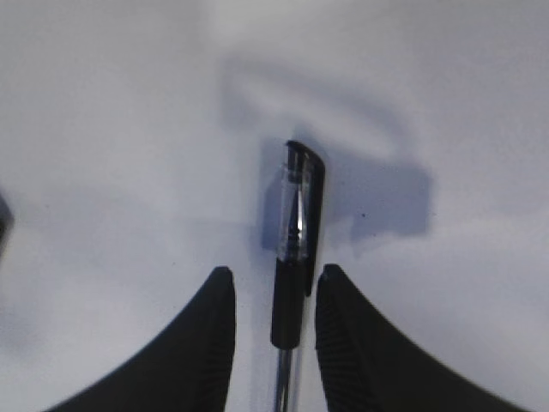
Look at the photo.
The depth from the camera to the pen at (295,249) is 5 in.
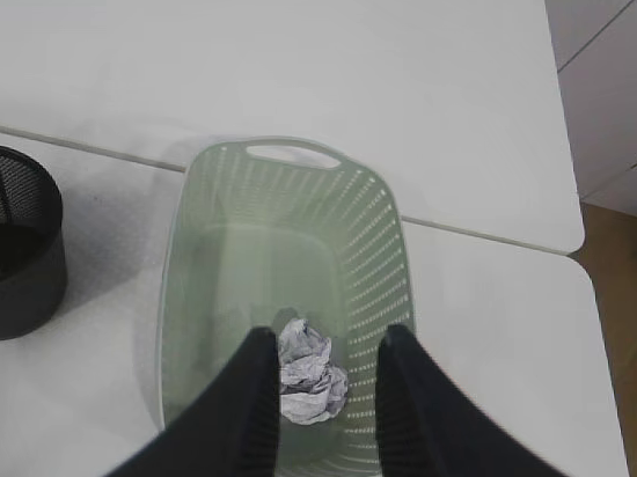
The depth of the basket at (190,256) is 17 in.
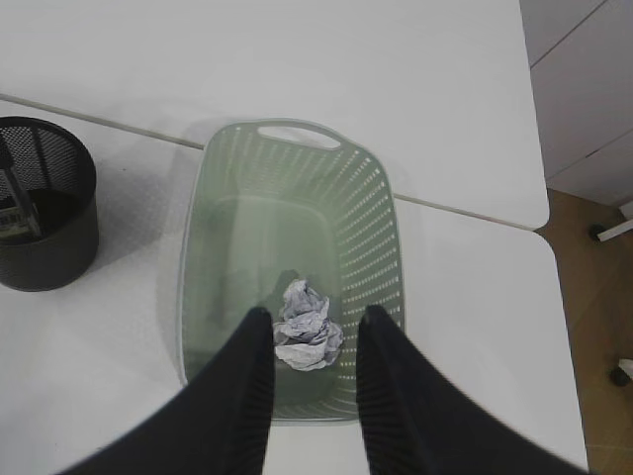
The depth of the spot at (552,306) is 20 in.
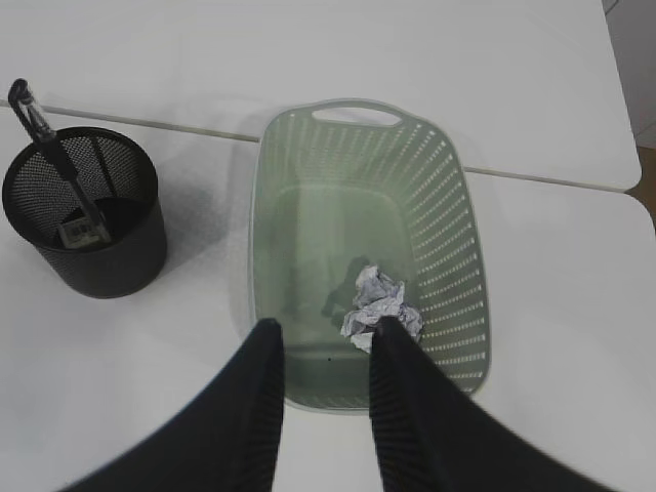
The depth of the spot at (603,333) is 18 in.
